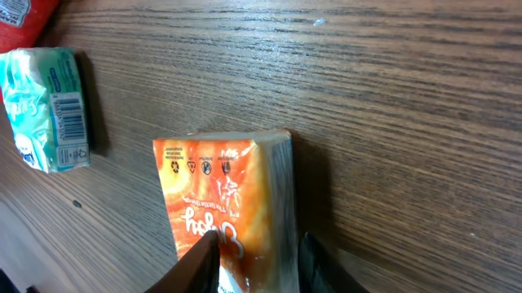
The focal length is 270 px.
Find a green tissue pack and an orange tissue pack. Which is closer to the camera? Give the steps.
Green tissue pack: at (45, 106), depth ≈ 15.0 cm
Orange tissue pack: at (220, 187), depth ≈ 8.5 cm
Depths: 8.5 < 15.0
Closer to the camera: orange tissue pack
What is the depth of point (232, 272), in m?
0.090
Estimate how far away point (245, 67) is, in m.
0.103
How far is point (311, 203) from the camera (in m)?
0.101
